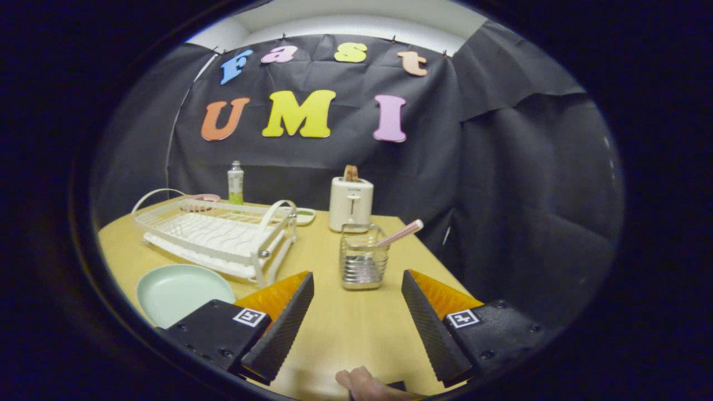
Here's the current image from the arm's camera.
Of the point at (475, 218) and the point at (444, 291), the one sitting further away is the point at (475, 218).
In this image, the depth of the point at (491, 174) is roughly 62.0 cm.
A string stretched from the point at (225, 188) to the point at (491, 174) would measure 127.8 cm.
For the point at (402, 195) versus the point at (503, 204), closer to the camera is the point at (503, 204).
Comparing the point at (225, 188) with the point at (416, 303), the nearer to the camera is the point at (416, 303).
